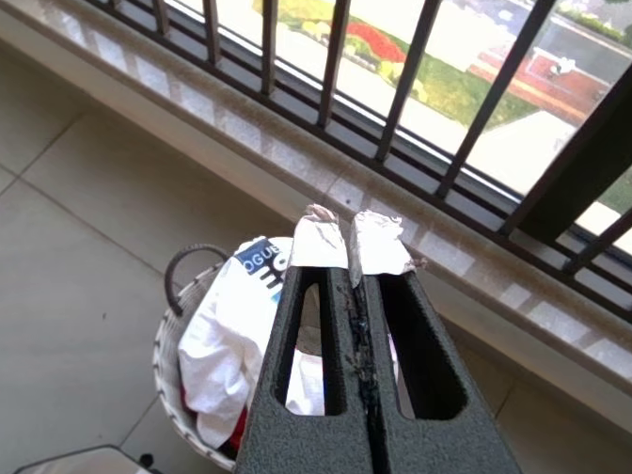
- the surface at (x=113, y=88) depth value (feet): 4.5
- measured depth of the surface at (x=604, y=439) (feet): 4.0
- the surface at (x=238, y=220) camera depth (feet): 4.5
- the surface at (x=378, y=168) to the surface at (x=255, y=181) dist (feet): 1.1
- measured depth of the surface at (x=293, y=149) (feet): 3.9
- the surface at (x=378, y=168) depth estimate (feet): 3.6
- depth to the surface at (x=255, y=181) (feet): 4.4
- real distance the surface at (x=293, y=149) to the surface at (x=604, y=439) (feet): 2.8
